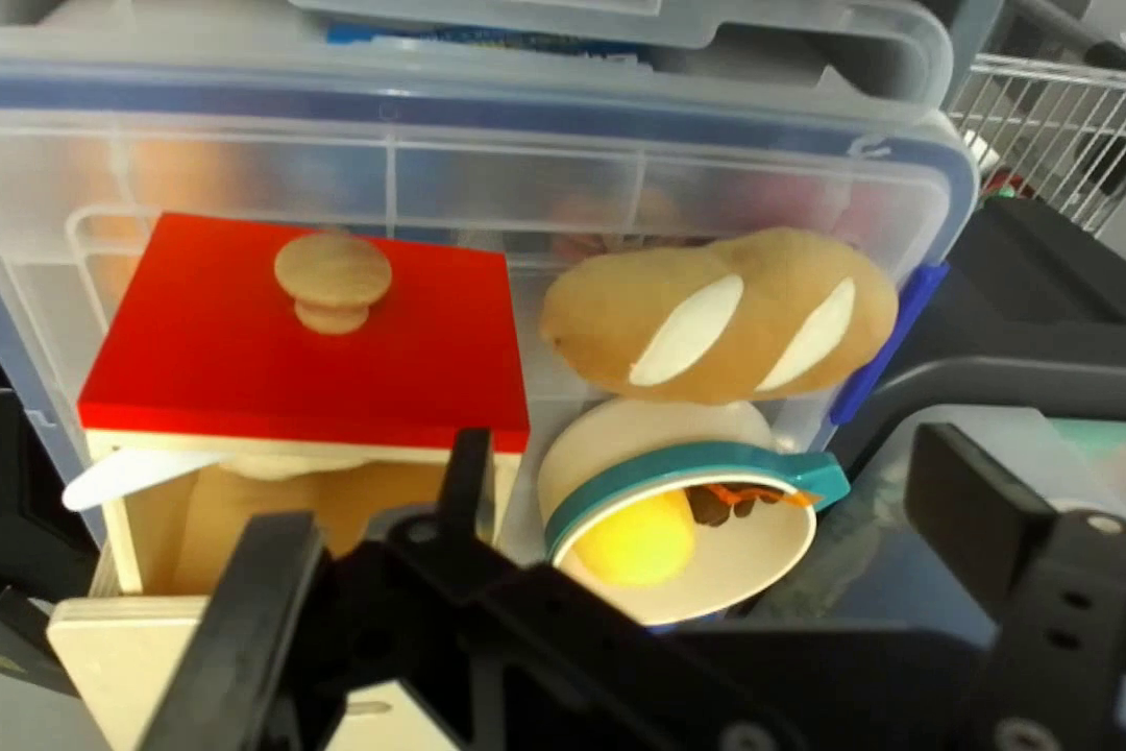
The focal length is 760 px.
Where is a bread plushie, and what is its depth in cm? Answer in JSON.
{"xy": [738, 319], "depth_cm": 25.9}
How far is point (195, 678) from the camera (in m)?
0.084
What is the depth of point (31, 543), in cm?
47.1
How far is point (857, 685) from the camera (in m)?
0.086
